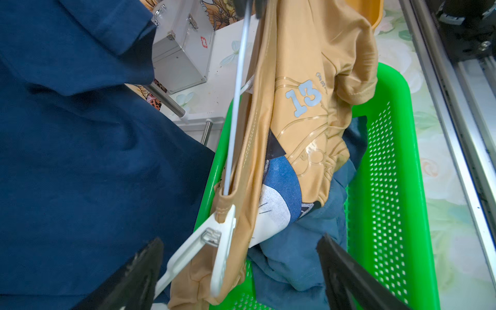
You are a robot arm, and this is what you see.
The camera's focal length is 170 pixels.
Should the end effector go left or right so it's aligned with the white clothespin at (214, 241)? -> left
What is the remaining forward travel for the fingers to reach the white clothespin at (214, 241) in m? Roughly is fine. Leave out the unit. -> 0.02
